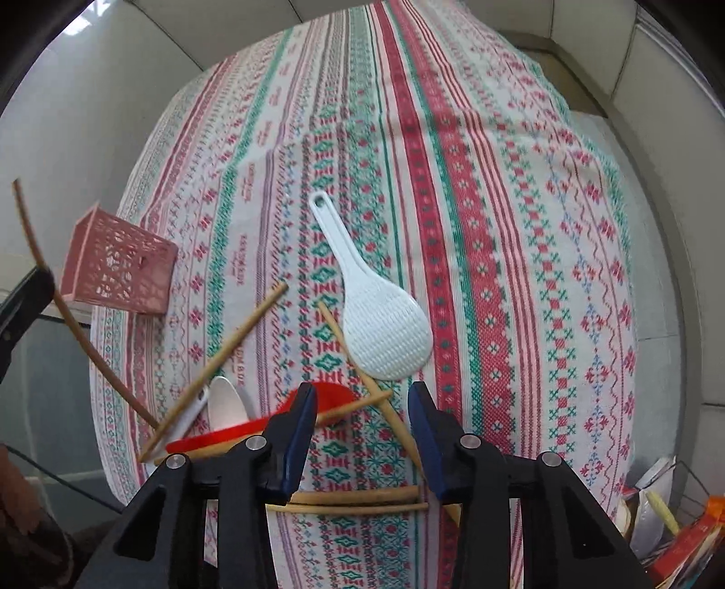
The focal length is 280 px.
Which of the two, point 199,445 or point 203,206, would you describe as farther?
point 203,206

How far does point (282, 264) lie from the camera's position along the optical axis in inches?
7.18

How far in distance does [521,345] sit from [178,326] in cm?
25.7

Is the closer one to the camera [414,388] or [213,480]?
[213,480]

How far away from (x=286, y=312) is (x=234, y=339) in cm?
4.8

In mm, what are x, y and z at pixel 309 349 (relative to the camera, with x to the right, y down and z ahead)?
(-33, 19, 169)

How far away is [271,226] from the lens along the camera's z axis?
0.190m

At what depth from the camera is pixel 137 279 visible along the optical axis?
17.8cm

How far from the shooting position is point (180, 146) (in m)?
0.271

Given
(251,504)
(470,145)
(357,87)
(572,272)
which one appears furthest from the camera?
(357,87)

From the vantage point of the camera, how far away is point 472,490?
0.186ft

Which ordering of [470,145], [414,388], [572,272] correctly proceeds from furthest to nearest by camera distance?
[470,145] → [572,272] → [414,388]

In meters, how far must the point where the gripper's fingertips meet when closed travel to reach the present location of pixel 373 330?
0.037

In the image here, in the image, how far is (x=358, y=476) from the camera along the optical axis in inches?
5.91

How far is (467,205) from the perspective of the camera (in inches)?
6.08

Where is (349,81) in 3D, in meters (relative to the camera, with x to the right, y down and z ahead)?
(-0.015, -0.239, 0.205)

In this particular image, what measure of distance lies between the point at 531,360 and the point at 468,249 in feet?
0.241

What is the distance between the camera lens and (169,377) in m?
0.201

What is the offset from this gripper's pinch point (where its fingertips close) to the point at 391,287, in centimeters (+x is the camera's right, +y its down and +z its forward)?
(1.4, -5.3, 2.3)

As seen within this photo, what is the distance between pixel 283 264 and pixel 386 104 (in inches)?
6.41

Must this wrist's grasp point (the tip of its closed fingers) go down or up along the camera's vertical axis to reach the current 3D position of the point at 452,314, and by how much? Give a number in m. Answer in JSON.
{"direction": "up", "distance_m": 0.039}

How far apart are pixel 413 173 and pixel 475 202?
0.046m

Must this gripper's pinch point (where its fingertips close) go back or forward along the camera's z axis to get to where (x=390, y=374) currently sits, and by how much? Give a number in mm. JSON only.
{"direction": "forward", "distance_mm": 23}

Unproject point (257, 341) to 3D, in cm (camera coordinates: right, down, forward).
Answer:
(-7.3, 1.5, 18.0)

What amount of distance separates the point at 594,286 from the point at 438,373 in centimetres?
11.2

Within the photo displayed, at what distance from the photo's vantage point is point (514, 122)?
14.9 centimetres

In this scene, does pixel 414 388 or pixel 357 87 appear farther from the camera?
pixel 357 87
